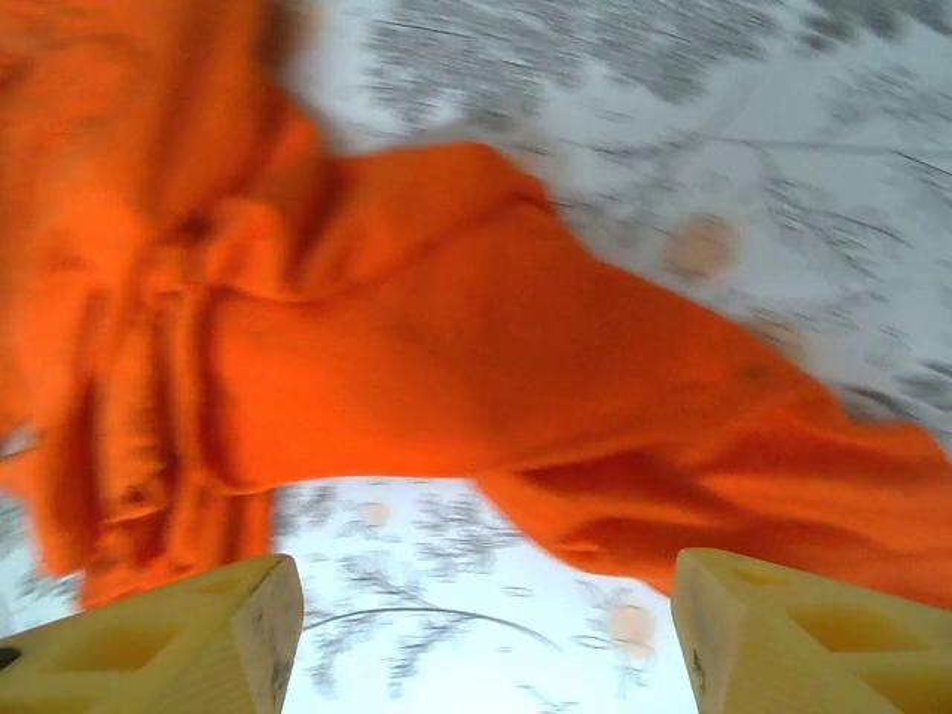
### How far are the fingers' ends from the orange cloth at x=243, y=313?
5.0 inches

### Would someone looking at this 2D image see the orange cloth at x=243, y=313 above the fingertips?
yes

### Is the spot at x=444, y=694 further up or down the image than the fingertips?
down

